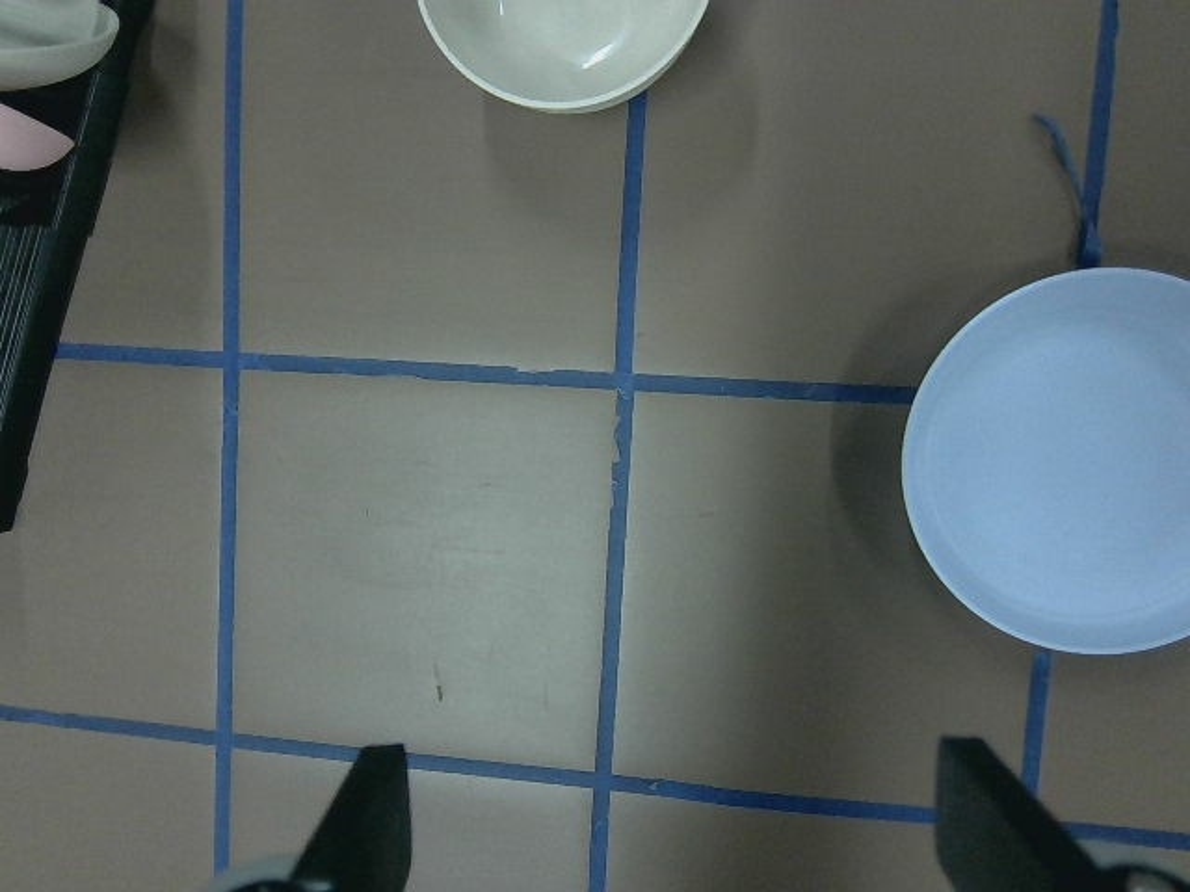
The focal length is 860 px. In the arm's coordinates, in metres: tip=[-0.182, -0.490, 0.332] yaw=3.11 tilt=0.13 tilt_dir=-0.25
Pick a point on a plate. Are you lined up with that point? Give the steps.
Plate: pixel (1047, 454)
Spot straight below the gripper: (695, 502)
Gap right in the image: about 0.191 m
Gap up in the image: about 0.029 m
Image right, in the arm's axes = (cos(yaw), sin(yaw)) = (cos(3.11), sin(3.11)) = (-1.000, 0.032)
Image up, in the arm's axes = (-sin(yaw), cos(yaw)) = (-0.032, -1.000)
Move = gap right * image right + gap up * image up = 0.191 * (-1.000, 0.032) + 0.029 * (-0.032, -1.000) = (-0.192, -0.023) m
Target = tip + move = (-0.182, -0.490) + (-0.192, -0.023) = (-0.374, -0.513) m
Distance to move = sqrt((-0.192)^2 + (-0.023)^2) = 0.193 m
Lined up (within 0.02 m)? 0.193 >= 0.02, so no
